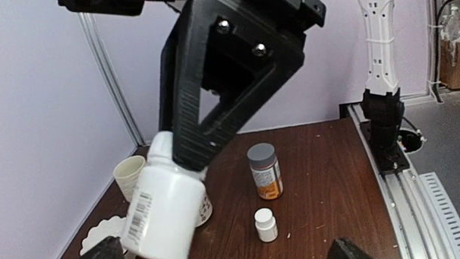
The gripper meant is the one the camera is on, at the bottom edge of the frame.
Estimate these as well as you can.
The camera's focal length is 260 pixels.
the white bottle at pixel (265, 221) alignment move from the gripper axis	6 centimetres right / 21 centimetres down
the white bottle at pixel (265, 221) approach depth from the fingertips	22 centimetres
